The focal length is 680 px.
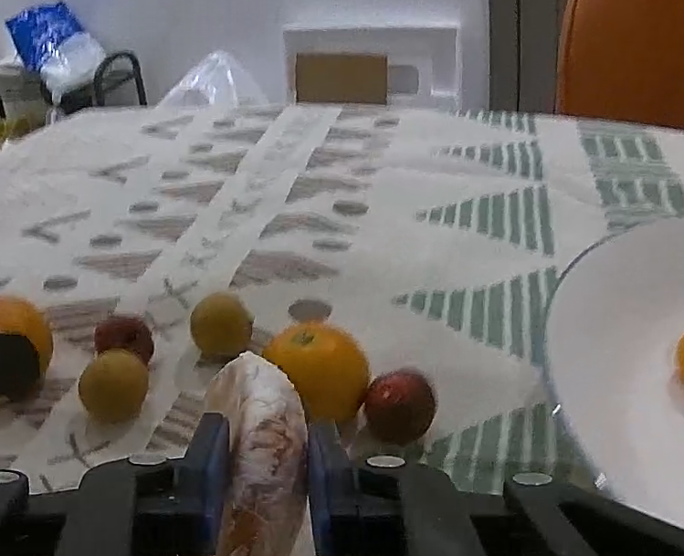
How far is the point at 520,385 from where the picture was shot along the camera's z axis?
0.247m

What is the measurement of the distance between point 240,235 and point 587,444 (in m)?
0.226

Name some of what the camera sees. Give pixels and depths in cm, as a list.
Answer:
- peeled citrus segment (257, 477): 11.8 cm
- white plate (620, 304): 24.8 cm

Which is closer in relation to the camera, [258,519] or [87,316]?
[258,519]

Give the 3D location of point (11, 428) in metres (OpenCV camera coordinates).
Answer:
(-0.130, 0.061, 0.244)

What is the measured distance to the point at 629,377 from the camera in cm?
23.3

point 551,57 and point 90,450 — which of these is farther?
point 551,57

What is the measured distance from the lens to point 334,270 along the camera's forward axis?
0.316 meters

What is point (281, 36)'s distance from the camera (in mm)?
1721

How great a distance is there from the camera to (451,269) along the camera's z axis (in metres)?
0.316

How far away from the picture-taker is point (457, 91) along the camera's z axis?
166.7 centimetres

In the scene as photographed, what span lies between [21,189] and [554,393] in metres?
0.401

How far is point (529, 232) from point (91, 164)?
315 millimetres

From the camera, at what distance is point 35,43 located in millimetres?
1711

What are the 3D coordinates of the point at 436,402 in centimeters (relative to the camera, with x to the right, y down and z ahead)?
(3.3, 4.2, 23.0)

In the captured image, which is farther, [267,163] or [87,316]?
[267,163]

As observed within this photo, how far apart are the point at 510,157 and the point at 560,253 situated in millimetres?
110

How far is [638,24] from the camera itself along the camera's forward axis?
61.0cm
